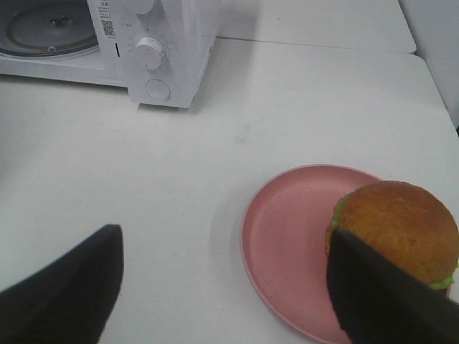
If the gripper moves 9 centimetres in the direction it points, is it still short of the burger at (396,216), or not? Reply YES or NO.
YES
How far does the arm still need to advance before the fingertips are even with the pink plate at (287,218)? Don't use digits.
twenty-five centimetres
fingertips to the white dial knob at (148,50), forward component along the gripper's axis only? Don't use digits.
thirty-seven centimetres
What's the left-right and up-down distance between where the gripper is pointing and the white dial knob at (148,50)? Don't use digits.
left nine centimetres and up four centimetres
